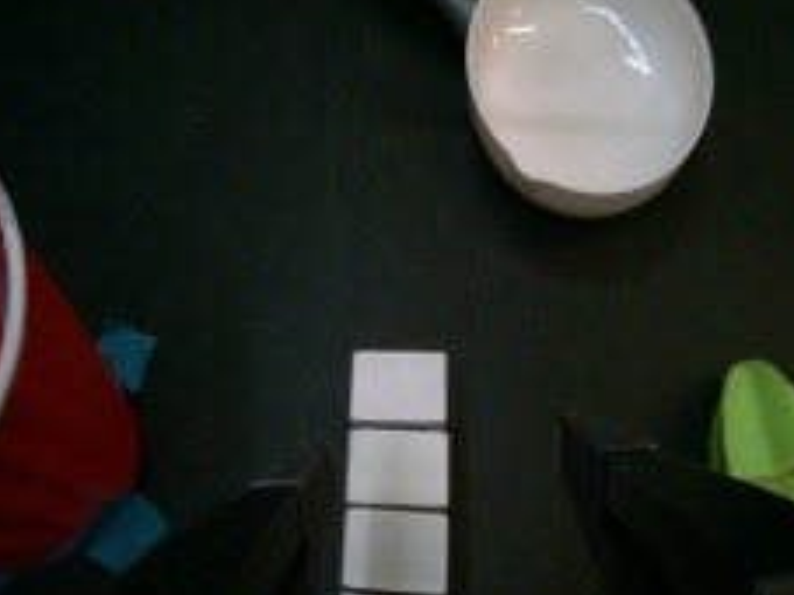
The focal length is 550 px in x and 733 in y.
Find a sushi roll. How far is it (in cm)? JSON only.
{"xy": [397, 516], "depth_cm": 19.8}
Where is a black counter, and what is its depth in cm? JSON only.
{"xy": [236, 124], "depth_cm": 27.3}
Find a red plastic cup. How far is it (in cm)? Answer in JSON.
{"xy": [40, 404], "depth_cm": 15.5}
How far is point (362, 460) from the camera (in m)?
0.203
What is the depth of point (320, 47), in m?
0.288
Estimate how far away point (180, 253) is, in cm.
25.2
